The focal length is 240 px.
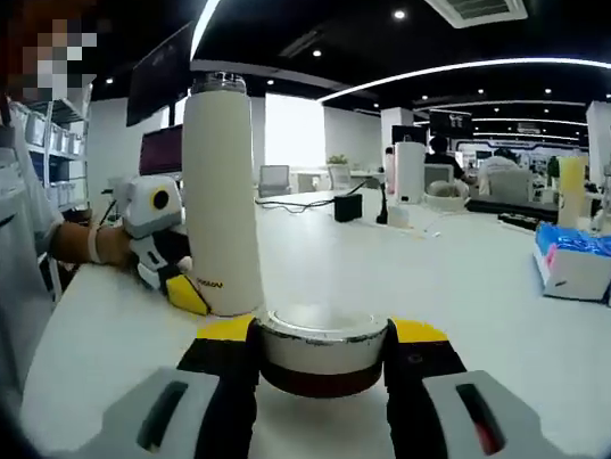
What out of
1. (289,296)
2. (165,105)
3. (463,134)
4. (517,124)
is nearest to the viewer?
(289,296)

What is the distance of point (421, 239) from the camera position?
40.0 cm

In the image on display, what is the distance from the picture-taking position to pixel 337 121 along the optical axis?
17.655 ft

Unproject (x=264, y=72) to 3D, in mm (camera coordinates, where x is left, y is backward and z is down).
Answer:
(815, -3768, -2920)

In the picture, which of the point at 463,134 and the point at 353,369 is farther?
the point at 463,134

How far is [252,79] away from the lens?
13.845ft

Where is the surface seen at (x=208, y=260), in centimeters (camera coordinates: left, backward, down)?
(8.1, -18.9, 2.7)

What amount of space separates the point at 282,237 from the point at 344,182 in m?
3.22

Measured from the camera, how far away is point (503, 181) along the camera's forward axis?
4.513 feet

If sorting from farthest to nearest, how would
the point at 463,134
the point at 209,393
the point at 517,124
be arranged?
the point at 517,124
the point at 463,134
the point at 209,393

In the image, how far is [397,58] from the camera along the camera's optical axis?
10.286 feet

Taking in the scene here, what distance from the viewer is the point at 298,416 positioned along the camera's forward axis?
0.338 ft

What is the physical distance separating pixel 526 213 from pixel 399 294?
56.2cm

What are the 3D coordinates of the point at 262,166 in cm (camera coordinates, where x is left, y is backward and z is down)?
(63.4, -337.3, -90.2)

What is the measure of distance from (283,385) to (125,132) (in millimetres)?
4884

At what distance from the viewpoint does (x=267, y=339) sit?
0.09 m

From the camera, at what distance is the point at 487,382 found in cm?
4.7

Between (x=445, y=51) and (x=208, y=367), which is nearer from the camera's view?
(x=208, y=367)

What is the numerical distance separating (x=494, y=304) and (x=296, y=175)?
4.77m

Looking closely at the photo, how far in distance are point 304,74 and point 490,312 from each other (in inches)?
191.15

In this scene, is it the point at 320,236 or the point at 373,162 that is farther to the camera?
the point at 373,162

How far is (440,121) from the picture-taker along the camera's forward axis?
234.2cm

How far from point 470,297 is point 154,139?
1267mm
